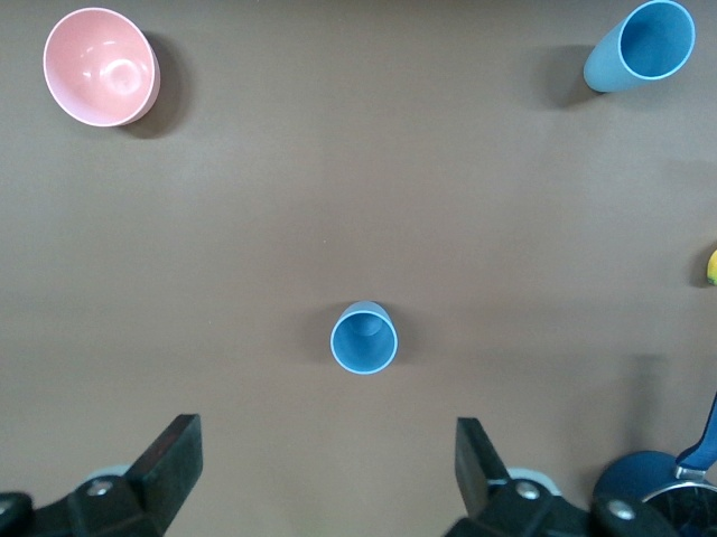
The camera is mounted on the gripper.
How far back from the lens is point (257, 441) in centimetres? Around 65 centimetres.
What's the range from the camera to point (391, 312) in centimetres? Around 61 centimetres.
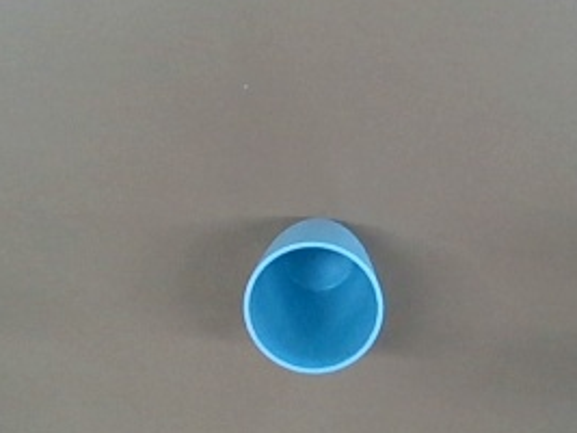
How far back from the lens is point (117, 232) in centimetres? Around 57 centimetres.
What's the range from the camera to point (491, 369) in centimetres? Around 58 centimetres.
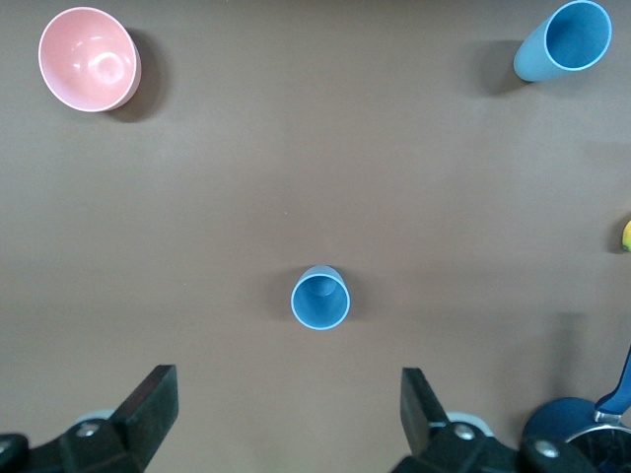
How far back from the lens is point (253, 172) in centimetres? Around 59 centimetres.
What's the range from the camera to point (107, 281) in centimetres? Around 62 centimetres.
